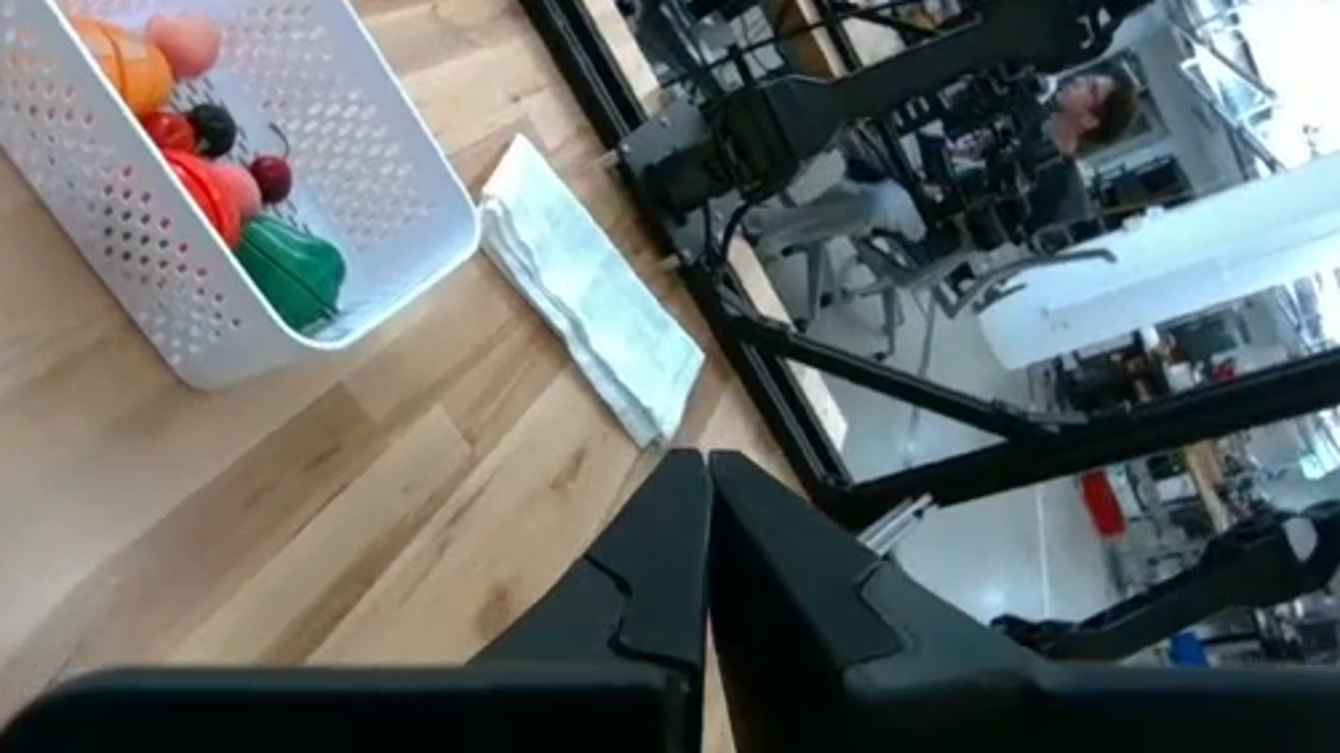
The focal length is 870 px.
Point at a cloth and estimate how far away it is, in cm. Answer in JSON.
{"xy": [639, 359], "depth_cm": 66.2}
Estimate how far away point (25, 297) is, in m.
0.332
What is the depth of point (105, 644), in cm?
31.4
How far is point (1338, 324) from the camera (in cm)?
406.6
